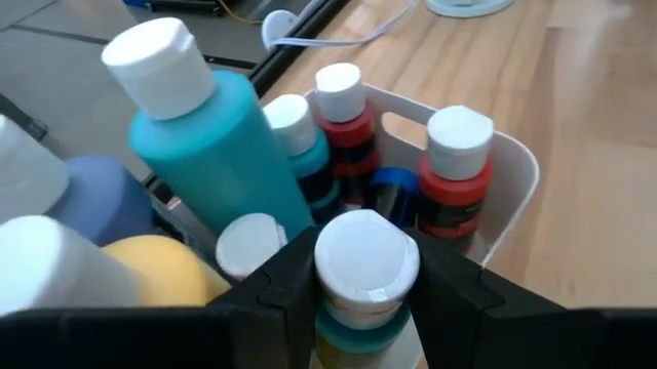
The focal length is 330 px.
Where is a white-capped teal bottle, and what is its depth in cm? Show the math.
Location: (201, 137)
Opposite edges: (147, 21), (238, 216)
Apparent size = √((238 - 147)² + (216 - 21)²) = 215 px
Physical size ≈ 7.8 cm
Distance from the camera = focal length · physical size / apparent size = 330 · 7.8 / 215 = 12.0 cm
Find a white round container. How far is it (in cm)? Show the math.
Location: (365, 252)
Opposite edges: (332, 313), (389, 223)
Apparent size = √((389 - 332)² + (313 - 223)²) = 107 px
Physical size ≈ 2.8 cm
Distance from the camera = focal length · physical size / apparent size = 330 · 2.8 / 107 = 8.6 cm
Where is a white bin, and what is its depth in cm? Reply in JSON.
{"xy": [511, 188], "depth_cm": 15.9}
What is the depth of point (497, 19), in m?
0.359
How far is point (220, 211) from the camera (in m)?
0.138
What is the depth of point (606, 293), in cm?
18.2
